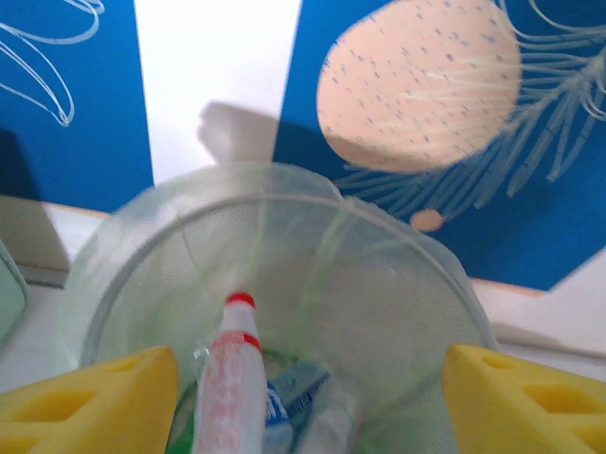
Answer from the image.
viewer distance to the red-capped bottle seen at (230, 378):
11.1 inches
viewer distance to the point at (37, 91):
13.2 inches
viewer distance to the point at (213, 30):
11.4 inches
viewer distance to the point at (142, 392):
3.0 inches
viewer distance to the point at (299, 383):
16.3 inches
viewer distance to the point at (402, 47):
11.5 inches
